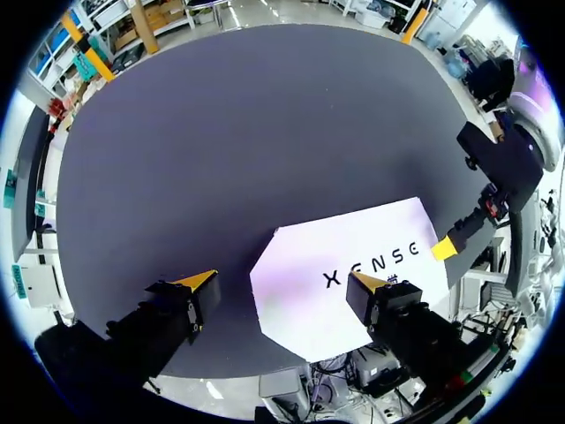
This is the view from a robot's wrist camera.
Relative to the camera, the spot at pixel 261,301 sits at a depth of 7.6 inches.
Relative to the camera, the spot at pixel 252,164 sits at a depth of 9.2 inches.
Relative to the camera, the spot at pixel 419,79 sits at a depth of 11.9 inches.
